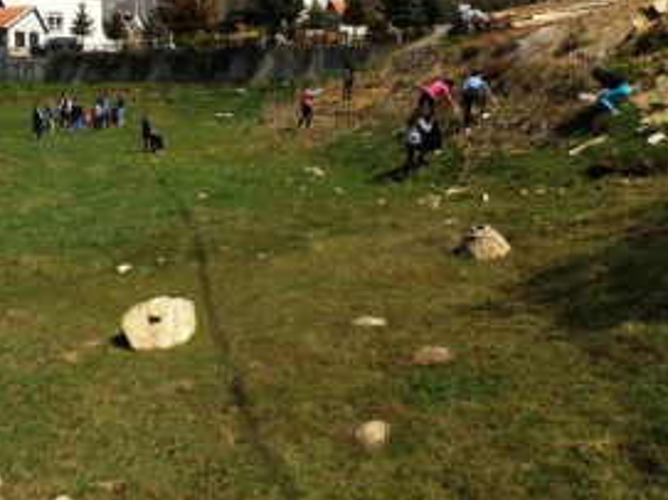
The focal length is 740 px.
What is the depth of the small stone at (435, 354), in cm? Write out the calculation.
Endpoints: (412, 356), (452, 352)
Physical span ≈ 40.5 cm
Span in pixels = √((452 - 412)² + (356 - 352)²) = 40 px
Depth = focal length · physical span / span in pixels = 740 · 40.5 / 40 = 749.2 cm
